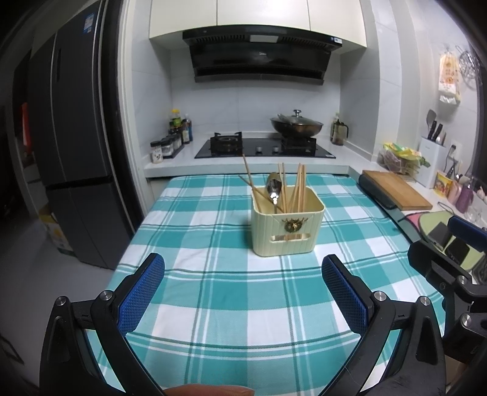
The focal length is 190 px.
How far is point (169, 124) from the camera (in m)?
1.097
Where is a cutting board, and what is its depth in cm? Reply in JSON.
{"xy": [398, 190], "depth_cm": 54.5}
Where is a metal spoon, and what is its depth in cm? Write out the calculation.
Pixel: (274, 185)
Endpoints: (273, 172), (273, 205)
Apparent size = 205 − 172 = 33 px
Actual size ≈ 8.2 cm
Distance from the camera = focal length × actual size ÷ apparent size = 190 × 8.2 ÷ 33 = 47.2 cm
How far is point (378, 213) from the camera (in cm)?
56.1
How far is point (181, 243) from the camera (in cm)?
47.3
